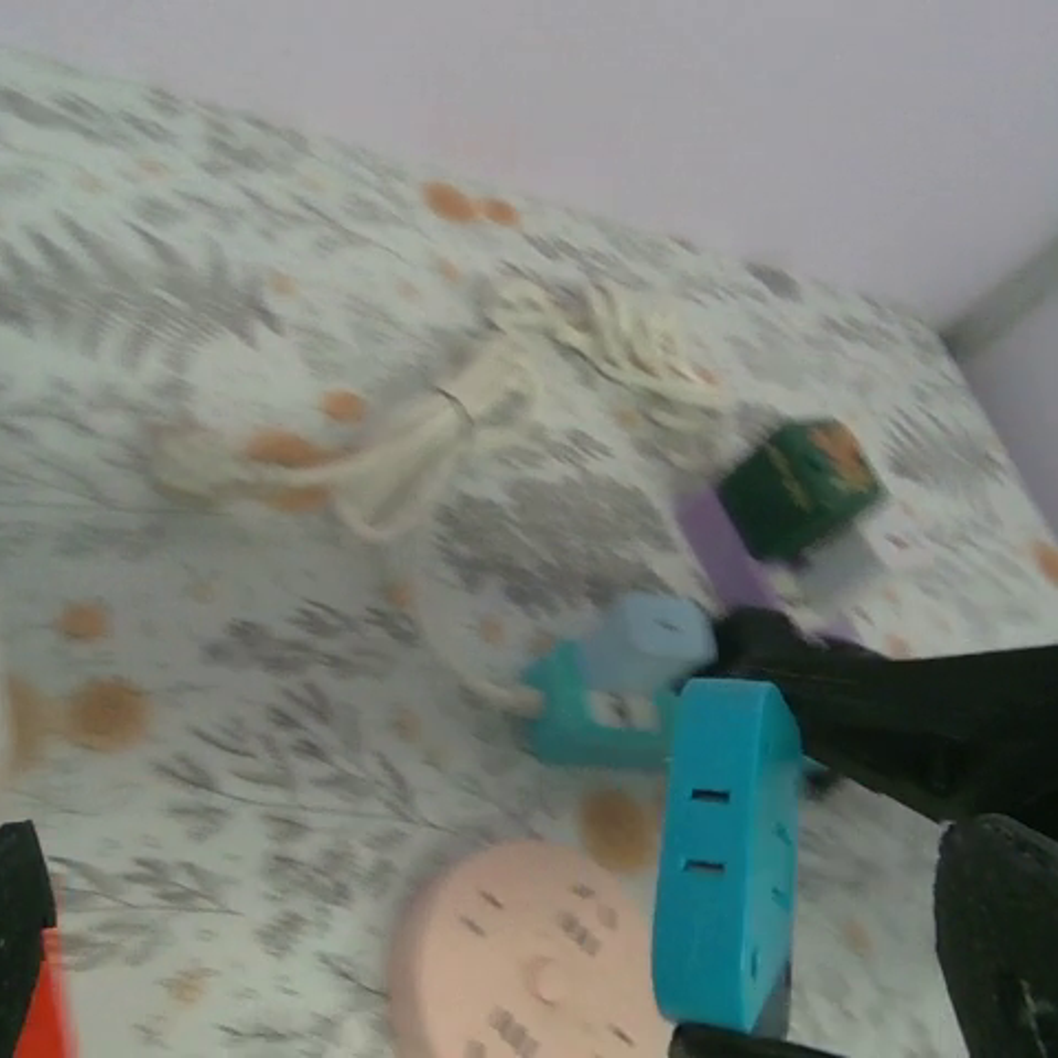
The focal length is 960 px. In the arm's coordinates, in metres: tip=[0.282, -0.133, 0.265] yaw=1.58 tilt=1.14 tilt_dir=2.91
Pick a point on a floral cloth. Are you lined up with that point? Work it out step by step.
Floral cloth: at (173, 263)
Going straight down, the gripper lands: below the image
Gap right in the image ≈ -0.045 m
Gap up in the image ≈ 0.365 m
Image right, in the arm's axes = (cos(yaw), sin(yaw)) = (cos(1.58), sin(1.58)) = (-0.009, 1.000)
Image up, in the arm's axes = (-sin(yaw), cos(yaw)) = (-1.000, -0.009)
Move = gap right * image right + gap up * image up = -0.045 * (-0.009, 1.000) + 0.365 * (-1.000, -0.009) = (-0.365, -0.048) m
New position = tip + move = (0.282, -0.133) + (-0.365, -0.048) = (-0.083, -0.181) m
Distance to move = sqrt((-0.365)^2 + (-0.048)^2) = 0.368 m
Lined up (within 0.02 m)? 0.368 >= 0.02, so no
